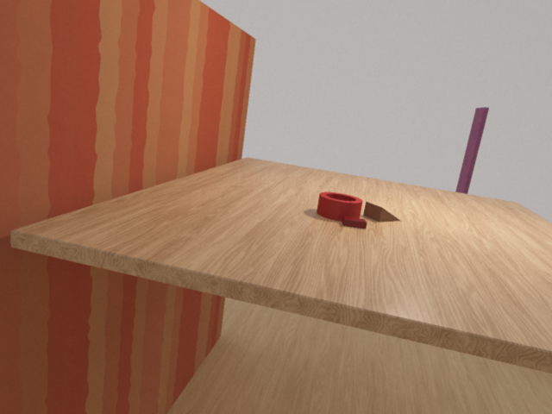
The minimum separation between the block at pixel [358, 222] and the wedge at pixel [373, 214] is 8 centimetres.
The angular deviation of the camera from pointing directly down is 76 deg.
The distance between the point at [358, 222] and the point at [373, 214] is 12 centimetres.
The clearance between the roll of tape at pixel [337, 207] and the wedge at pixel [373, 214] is 3 centimetres.
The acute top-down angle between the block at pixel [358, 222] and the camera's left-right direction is 0 deg.
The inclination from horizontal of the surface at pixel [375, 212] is 90 deg.
